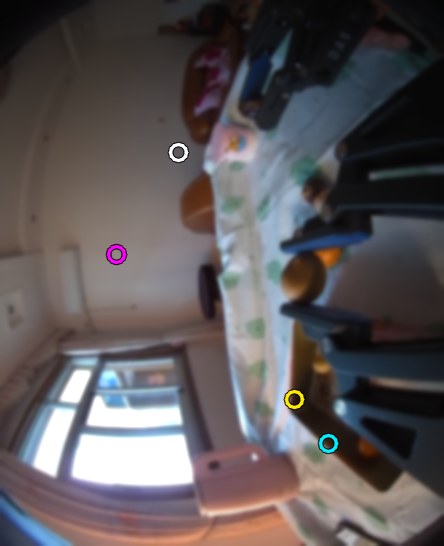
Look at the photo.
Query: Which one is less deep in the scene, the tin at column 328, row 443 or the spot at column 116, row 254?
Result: The tin at column 328, row 443.
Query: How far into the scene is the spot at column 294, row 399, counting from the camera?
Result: 0.25 m.
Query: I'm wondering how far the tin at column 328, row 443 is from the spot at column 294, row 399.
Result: 0.09 m.
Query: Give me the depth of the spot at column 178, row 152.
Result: 2.22 m.
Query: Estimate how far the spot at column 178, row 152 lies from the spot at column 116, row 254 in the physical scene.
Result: 1.48 m.
